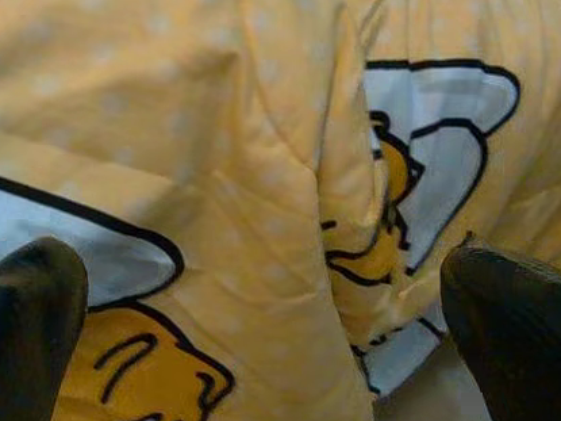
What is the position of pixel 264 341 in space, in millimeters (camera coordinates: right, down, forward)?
(-10, 74, 308)

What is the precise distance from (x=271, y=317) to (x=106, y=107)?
0.14 metres

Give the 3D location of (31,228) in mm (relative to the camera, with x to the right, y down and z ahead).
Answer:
(-110, 8, 233)

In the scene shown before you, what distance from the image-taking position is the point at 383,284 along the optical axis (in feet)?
1.12

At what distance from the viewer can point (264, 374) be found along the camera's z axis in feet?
1.05

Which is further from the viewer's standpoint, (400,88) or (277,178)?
(400,88)

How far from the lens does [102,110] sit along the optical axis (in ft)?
0.80

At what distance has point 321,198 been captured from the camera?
29.0cm

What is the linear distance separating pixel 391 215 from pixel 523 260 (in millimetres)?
233

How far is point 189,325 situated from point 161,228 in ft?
0.22

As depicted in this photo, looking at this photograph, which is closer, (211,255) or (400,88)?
(211,255)

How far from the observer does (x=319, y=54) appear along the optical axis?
27.4 centimetres

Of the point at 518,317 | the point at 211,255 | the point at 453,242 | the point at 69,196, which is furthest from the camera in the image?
the point at 453,242

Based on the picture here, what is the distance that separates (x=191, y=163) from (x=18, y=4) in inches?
4.19

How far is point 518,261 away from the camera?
0.09m

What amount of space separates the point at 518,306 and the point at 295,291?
0.21 meters

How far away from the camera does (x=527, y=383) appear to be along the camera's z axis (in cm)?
8.1

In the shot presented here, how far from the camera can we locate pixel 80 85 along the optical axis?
0.786 ft

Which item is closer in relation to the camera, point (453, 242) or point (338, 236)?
point (338, 236)

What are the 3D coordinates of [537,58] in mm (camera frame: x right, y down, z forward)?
(186, -110, 423)

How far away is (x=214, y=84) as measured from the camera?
25.4 centimetres

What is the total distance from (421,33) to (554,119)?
0.15 metres

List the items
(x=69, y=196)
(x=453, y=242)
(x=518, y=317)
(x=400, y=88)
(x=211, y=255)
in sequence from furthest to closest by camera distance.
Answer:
(x=453, y=242)
(x=400, y=88)
(x=211, y=255)
(x=69, y=196)
(x=518, y=317)
